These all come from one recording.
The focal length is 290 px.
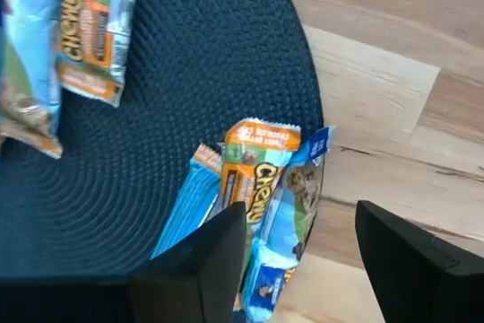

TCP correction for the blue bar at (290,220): 0.2 cm to the left, 2.9 cm down
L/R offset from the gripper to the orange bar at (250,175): 2.3 cm to the left
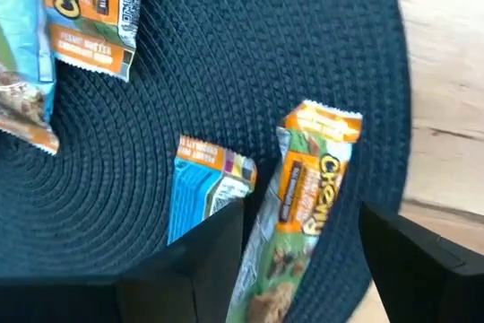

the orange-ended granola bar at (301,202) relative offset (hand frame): 0.0 cm to the left, 0.4 cm up, 0.0 cm forward
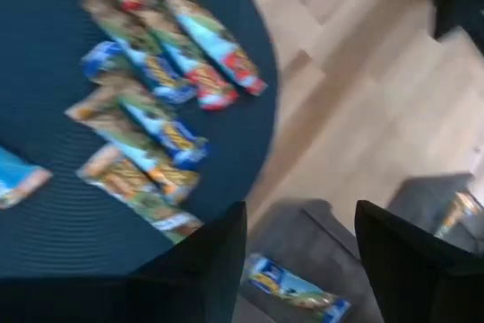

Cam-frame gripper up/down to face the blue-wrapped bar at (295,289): down
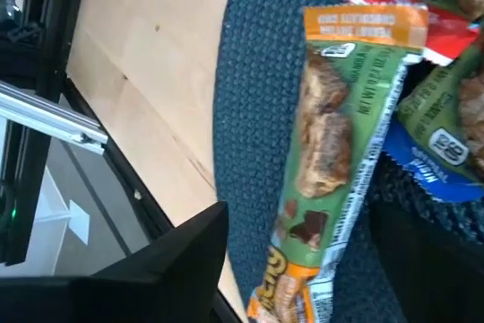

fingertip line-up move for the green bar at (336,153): 1.0 cm to the right, 2.4 cm up
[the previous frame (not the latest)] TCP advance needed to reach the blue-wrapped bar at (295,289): 15.5 cm
